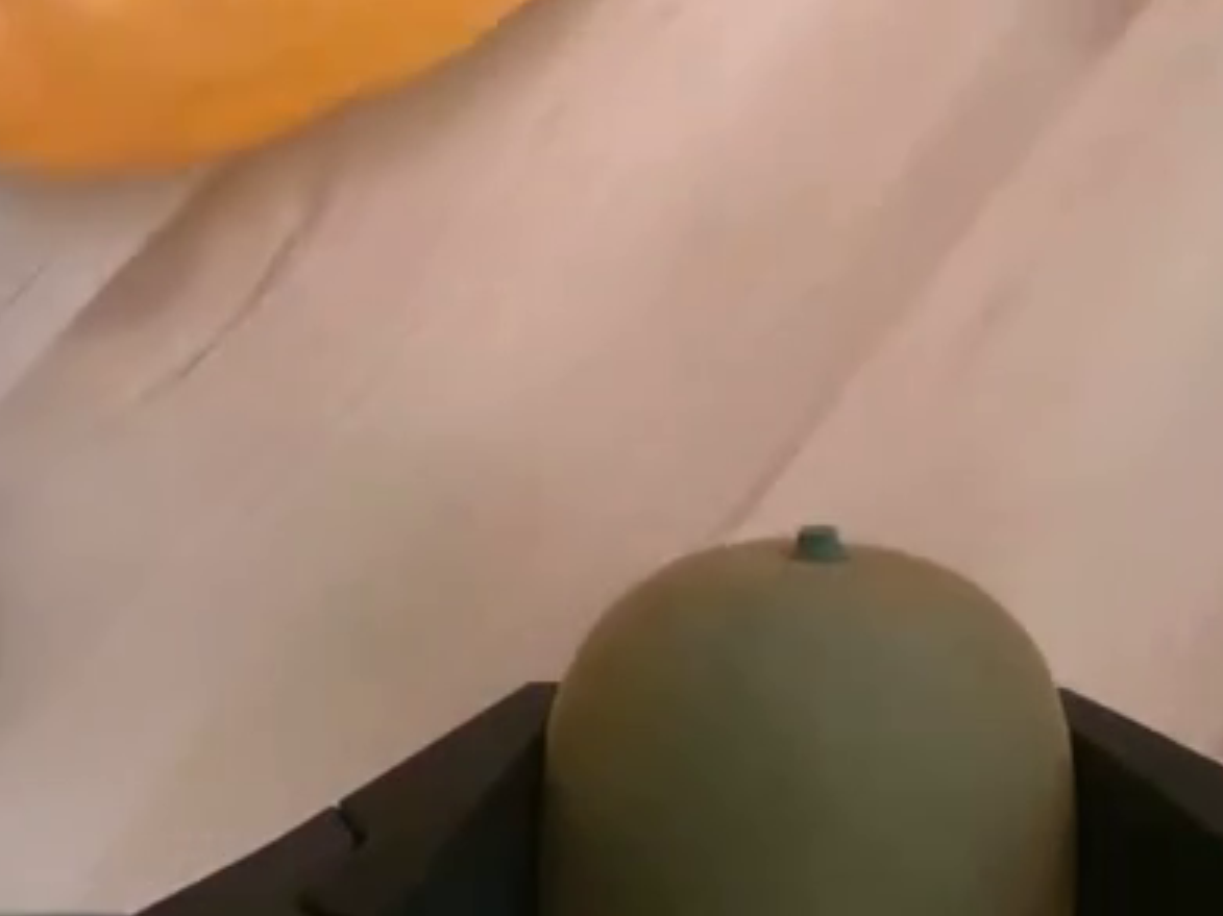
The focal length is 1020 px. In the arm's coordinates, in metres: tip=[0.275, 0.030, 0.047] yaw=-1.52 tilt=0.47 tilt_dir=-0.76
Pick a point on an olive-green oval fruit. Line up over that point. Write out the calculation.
Olive-green oval fruit: at (802, 811)
Going straight down, the gripper lands at: (814, 722)
Error right in the image: about -0.014 m
Error up in the image: about 0.000 m
Image right, in the arm's axes = (cos(yaw), sin(yaw)) = (cos(-1.52), sin(-1.52)) = (0.051, -0.999)
Image up, in the arm's axes = (-sin(yaw), cos(yaw)) = (0.999, 0.051)
Move = error right * image right + error up * image up = -0.014 * (0.051, -0.999) + 0.000 * (0.999, 0.051) = (-0.001, 0.014) m
Goal = tip + move = (0.275, 0.030) + (-0.001, 0.014) = (0.274, 0.044) m
Length of the move = sqrt((-0.001)^2 + 0.014^2) = 0.014 m
Lined up before moving (within 0.02 m)? 0.014 < 0.02, so yes
